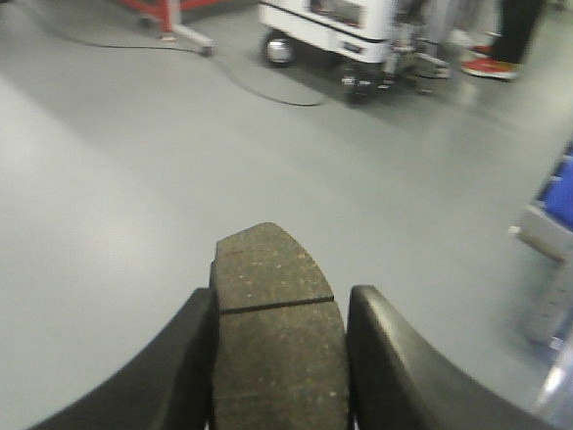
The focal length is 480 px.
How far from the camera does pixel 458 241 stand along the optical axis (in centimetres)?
164.1

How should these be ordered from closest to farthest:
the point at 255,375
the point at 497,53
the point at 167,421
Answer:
1. the point at 167,421
2. the point at 255,375
3. the point at 497,53

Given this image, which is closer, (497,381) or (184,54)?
(497,381)

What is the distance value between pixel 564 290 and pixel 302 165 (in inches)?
39.52

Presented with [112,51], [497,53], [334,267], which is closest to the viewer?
[334,267]

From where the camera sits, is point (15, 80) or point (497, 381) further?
point (15, 80)

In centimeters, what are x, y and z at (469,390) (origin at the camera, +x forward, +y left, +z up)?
(7.7, -2.9, -2.8)

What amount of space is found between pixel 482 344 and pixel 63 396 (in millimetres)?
1085

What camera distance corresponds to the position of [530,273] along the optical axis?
156.0 cm

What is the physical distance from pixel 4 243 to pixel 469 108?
2031 millimetres

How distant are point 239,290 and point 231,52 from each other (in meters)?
2.639

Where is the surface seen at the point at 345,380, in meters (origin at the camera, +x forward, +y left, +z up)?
(0.105, -0.013, -0.035)

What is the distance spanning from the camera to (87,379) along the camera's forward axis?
1182mm

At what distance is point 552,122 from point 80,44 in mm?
2393

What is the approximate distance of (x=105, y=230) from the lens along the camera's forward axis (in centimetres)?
154.6

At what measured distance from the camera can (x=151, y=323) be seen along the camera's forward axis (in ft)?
4.290

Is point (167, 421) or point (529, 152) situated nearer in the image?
point (167, 421)

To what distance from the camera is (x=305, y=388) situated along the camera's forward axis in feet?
0.337

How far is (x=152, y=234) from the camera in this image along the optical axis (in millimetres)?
1546

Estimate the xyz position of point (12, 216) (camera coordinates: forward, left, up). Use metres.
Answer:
(1.557, 0.881, -0.006)

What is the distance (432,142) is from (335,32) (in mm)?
663

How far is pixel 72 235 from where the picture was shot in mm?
1520

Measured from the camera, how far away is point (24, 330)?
4.140 feet
